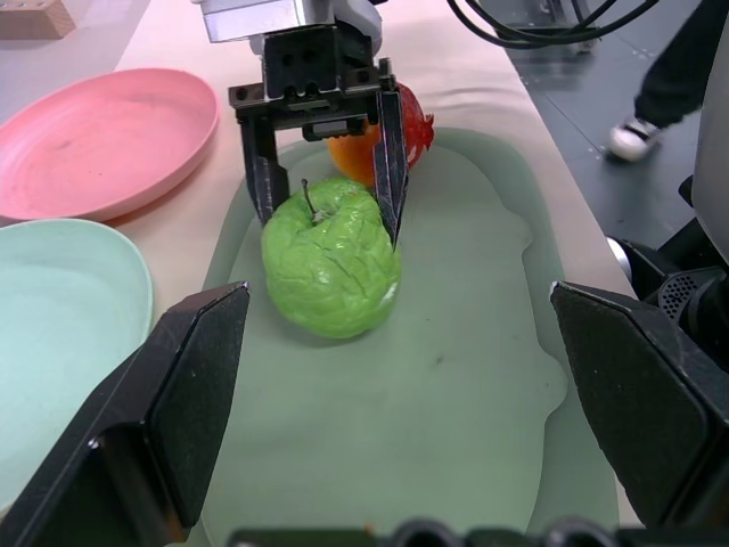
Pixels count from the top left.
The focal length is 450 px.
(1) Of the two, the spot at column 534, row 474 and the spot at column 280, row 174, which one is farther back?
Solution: spot at column 280, row 174
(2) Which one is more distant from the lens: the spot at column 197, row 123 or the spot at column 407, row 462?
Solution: spot at column 197, row 123
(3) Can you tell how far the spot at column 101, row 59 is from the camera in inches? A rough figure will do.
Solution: 19
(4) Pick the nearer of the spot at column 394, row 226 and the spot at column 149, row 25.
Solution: spot at column 394, row 226
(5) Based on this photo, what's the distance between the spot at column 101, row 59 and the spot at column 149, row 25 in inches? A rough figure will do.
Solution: 3
